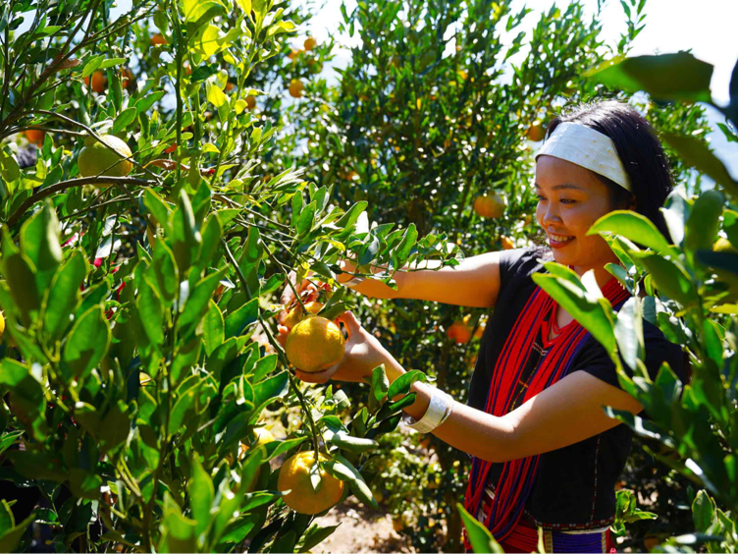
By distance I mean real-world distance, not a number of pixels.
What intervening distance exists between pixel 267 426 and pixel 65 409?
1.54ft

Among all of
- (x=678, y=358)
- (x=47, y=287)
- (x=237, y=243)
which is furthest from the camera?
(x=678, y=358)

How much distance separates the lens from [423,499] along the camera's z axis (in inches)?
108

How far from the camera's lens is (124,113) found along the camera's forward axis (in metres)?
0.97

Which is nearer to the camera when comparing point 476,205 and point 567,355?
point 567,355

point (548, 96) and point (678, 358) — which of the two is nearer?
point (678, 358)

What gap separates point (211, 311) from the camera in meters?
0.53

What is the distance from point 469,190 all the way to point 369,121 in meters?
0.51

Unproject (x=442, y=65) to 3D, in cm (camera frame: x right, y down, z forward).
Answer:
(29, -84, 249)

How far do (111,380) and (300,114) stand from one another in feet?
9.83

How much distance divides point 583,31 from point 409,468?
2072 millimetres

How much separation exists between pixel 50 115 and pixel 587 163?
111cm

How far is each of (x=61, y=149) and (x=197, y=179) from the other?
2.05 ft

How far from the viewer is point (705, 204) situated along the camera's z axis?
41 cm

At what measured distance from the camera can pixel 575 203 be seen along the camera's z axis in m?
1.47

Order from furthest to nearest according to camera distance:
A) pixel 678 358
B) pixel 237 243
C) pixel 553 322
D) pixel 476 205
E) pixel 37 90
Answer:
pixel 476 205, pixel 553 322, pixel 678 358, pixel 37 90, pixel 237 243

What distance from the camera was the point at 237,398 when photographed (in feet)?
1.67

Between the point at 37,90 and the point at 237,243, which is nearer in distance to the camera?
the point at 237,243

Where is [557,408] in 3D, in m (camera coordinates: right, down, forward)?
(0.38, 0.26, 1.25)

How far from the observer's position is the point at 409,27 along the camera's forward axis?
251cm

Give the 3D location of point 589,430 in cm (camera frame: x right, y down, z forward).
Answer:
(45, 31, 128)

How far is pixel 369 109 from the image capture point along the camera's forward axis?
8.51 ft

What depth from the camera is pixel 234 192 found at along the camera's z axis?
924 millimetres
